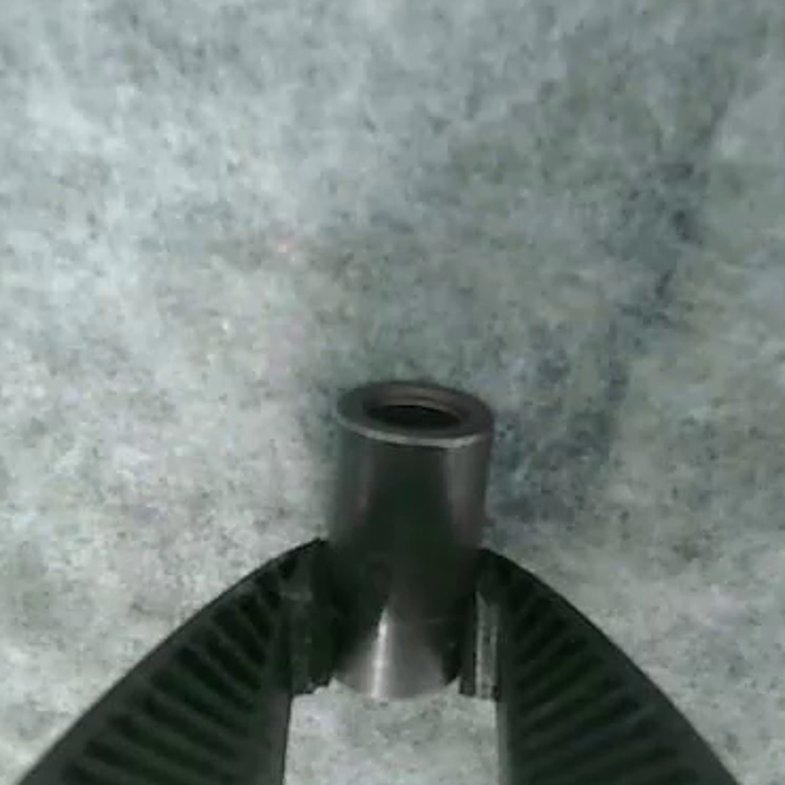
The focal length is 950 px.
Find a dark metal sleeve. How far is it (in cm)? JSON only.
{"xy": [408, 501], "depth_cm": 10.5}
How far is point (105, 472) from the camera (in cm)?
12.5
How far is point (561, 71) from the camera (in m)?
0.106
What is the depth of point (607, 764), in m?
0.090
